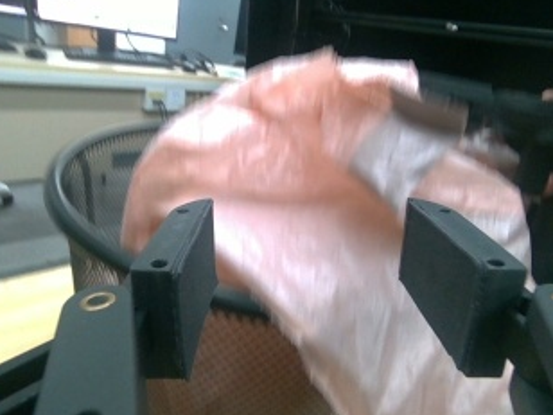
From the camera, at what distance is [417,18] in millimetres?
1216

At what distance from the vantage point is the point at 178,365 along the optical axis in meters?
0.074

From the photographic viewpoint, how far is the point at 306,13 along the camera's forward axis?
145.1cm

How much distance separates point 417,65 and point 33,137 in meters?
1.348

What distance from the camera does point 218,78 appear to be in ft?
5.641

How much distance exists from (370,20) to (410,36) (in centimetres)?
16.1

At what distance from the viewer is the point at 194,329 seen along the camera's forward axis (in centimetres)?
8.2

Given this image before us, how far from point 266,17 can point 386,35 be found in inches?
17.09

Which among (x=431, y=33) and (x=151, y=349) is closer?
(x=151, y=349)

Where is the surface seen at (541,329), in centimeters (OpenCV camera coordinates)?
(4.2, 1.9, 6.2)

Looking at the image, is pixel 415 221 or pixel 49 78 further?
pixel 49 78

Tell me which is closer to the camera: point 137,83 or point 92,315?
point 92,315

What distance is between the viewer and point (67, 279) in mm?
520

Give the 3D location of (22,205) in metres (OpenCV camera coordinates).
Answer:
(-1.225, -0.009, 1.848)

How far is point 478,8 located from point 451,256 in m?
1.278

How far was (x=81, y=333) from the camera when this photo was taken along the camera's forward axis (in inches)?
2.27

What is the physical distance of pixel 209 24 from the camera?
4.571 metres
